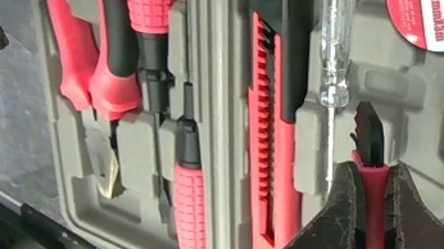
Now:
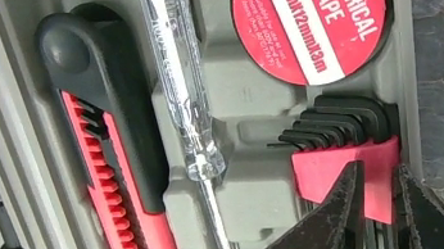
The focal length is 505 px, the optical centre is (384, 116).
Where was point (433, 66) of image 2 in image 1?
out of view
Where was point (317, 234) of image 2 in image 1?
on the gripper
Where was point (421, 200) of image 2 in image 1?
on the gripper
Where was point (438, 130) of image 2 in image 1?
out of view
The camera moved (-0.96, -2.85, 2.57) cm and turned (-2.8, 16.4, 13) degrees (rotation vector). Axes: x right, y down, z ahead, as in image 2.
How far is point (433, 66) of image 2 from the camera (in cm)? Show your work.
Match in image 1: out of view, so can't triangulate
Depth ≈ 16.1 cm
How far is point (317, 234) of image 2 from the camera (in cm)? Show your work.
Match in image 1: it moves with the camera, so can't triangulate
Depth ≈ 9.3 cm
